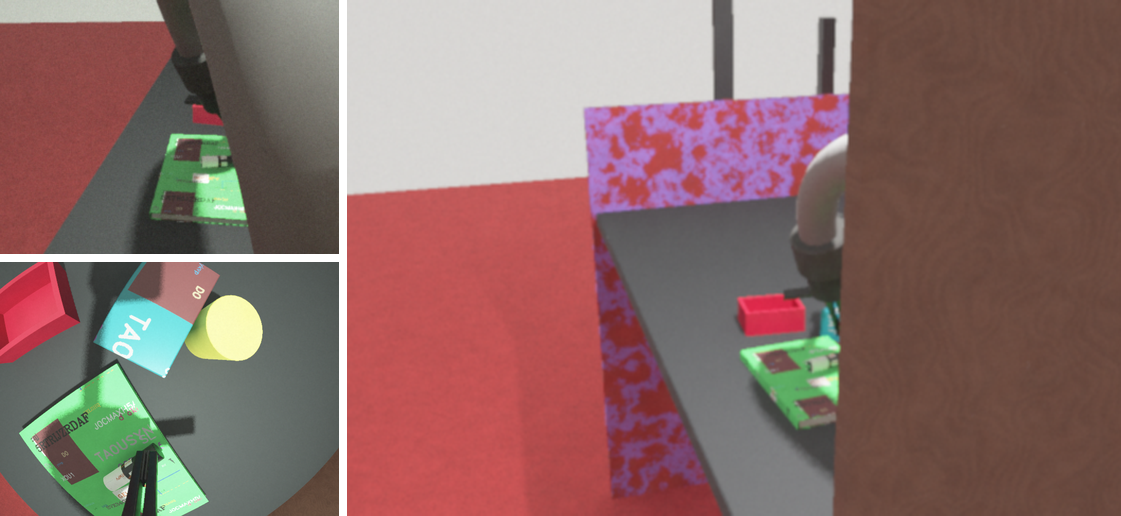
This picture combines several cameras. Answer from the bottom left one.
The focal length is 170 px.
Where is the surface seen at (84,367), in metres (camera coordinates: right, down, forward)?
(-0.081, -0.021, 0.150)

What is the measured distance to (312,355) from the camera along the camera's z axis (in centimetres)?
19.9

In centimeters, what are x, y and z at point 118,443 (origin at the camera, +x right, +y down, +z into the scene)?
(-4.9, 5.2, 15.6)

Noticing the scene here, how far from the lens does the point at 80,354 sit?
0.15m

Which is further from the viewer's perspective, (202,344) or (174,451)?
(174,451)

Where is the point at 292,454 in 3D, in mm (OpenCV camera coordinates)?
(205, 110, 227)

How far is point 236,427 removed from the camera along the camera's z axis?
0.19 meters

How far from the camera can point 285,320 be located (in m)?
0.18

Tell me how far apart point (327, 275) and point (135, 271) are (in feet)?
1.20

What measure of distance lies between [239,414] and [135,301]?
0.16 metres

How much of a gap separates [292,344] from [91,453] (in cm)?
27.2

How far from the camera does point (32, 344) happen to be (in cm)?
12.3

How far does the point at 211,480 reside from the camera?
0.20 metres

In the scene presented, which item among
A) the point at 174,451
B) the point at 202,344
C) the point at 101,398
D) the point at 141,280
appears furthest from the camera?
the point at 174,451

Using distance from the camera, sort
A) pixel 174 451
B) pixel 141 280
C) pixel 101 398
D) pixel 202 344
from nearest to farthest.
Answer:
1. pixel 141 280
2. pixel 202 344
3. pixel 101 398
4. pixel 174 451

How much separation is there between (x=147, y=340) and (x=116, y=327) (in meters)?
0.02

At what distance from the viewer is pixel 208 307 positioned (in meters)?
0.11

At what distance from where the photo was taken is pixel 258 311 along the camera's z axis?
0.560 ft

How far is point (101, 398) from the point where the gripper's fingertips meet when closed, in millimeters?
64

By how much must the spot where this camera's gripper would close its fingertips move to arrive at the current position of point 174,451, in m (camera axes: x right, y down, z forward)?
(0.022, 0.019, 0.059)

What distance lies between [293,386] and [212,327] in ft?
0.57

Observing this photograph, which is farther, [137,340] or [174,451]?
[174,451]

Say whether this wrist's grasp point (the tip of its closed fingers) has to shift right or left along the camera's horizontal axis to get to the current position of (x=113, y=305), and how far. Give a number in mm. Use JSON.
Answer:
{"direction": "left", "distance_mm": 20}

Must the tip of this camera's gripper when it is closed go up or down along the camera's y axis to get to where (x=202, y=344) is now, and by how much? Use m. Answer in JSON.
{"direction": "up", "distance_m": 0.082}

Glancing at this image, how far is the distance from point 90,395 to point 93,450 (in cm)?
5.6

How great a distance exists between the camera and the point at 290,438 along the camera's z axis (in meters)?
0.22

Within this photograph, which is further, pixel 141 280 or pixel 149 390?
pixel 149 390
